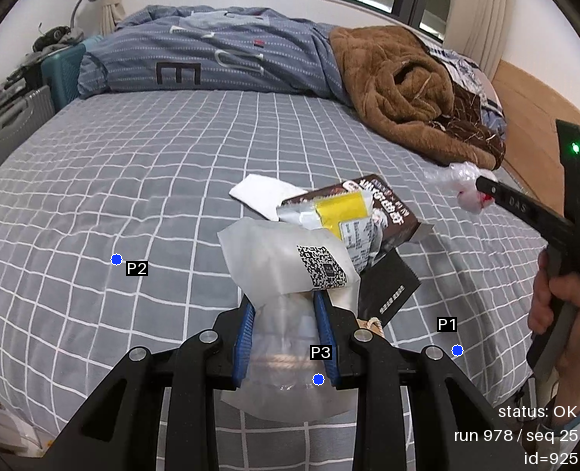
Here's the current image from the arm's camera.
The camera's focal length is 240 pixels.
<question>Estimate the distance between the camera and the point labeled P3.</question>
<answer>About 3.4 inches.</answer>
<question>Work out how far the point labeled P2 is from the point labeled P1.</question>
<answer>About 15.4 inches.</answer>
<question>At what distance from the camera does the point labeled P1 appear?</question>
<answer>About 7.8 inches.</answer>
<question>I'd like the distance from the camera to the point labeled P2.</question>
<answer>About 7.9 inches.</answer>
